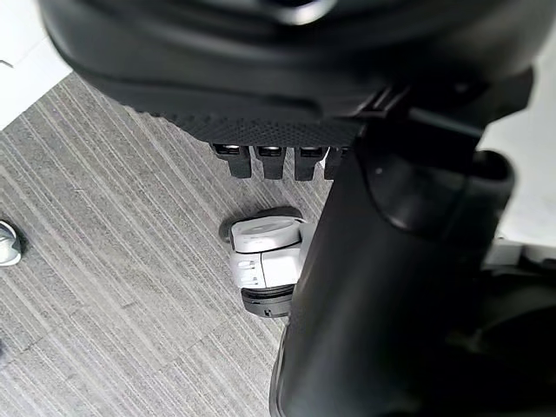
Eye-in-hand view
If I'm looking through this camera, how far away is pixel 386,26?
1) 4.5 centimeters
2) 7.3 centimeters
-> 1)
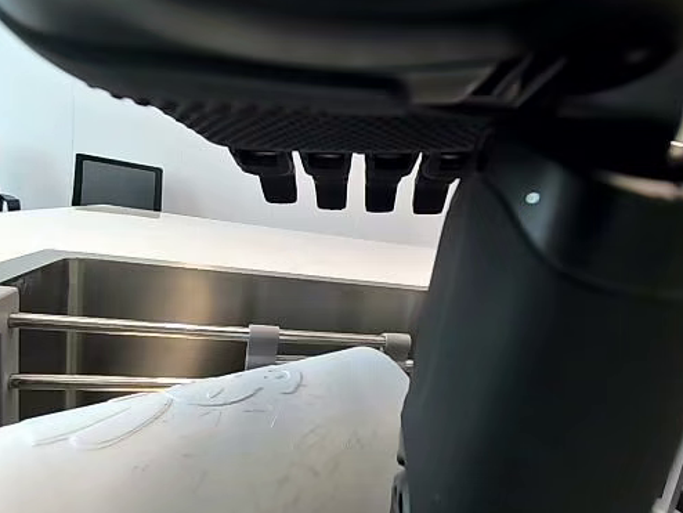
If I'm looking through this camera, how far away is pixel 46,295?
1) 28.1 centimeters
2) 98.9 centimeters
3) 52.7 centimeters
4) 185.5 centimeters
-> 1)
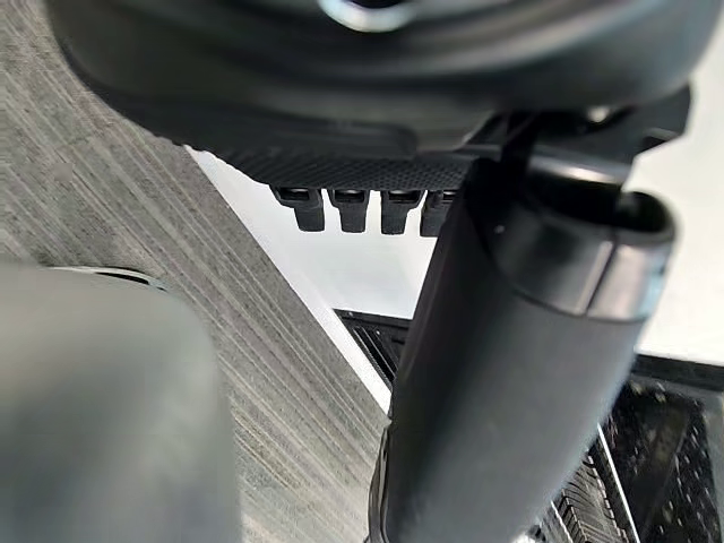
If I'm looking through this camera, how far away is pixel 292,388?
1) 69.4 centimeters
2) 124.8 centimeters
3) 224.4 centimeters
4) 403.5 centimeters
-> 1)
